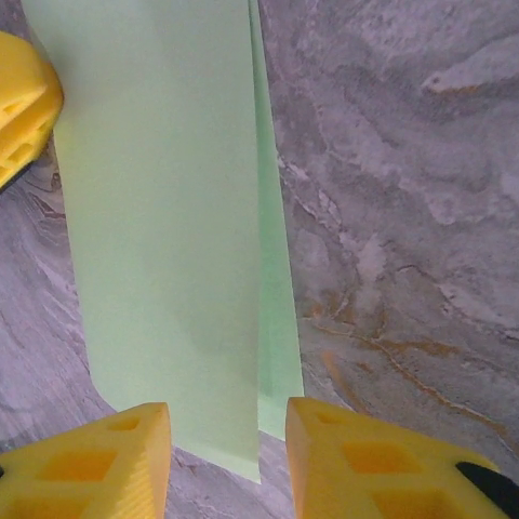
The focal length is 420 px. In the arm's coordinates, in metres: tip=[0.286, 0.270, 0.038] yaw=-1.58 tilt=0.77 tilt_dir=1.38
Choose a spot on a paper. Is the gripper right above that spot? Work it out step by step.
Paper: pixel (159, 156)
Where the gripper would land: (289, 375)
Offset right in the image ≈ -0.044 m
Offset up in the image ≈ 0.054 m
Image right, in the arm's axes = (cos(yaw), sin(yaw)) = (cos(-1.58), sin(-1.58)) = (-0.009, -1.000)
Image up, in the arm's axes = (-sin(yaw), cos(yaw)) = (1.000, -0.009)
Move = offset right × image right + offset up × image up = -0.044 × (-0.009, -1.000) + 0.054 × (1.000, -0.009) = (0.054, 0.044) m
Target = tip + move = (0.286, 0.270) + (0.054, 0.044) = (0.340, 0.314) m
Length of the move = √(0.054² + 0.044²) = 0.070 m
Lined up (within 0.02 m)? 0.070 ≥ 0.02, so no
